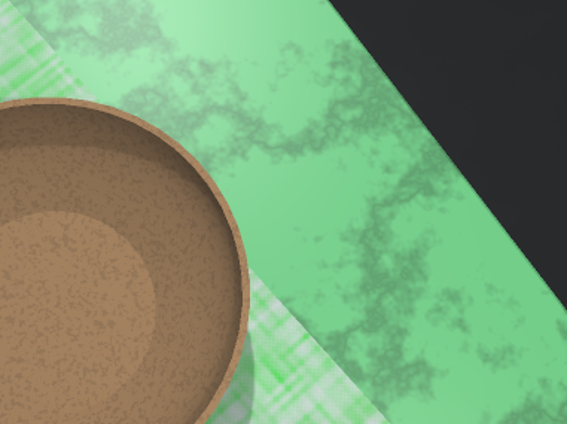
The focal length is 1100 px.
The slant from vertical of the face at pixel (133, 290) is 90 degrees.
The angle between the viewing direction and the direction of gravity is 17 degrees.
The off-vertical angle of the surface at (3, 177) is 50 degrees.
